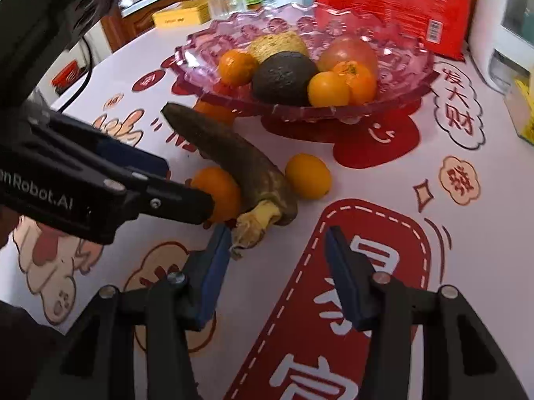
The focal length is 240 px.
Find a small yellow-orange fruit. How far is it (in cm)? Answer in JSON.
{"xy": [308, 175], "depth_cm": 16.6}
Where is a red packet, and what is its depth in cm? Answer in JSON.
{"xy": [391, 4], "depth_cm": 29.1}
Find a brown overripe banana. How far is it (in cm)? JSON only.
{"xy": [233, 150], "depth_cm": 17.0}
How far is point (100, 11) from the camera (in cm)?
9.5
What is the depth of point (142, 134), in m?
0.25
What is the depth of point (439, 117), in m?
0.23
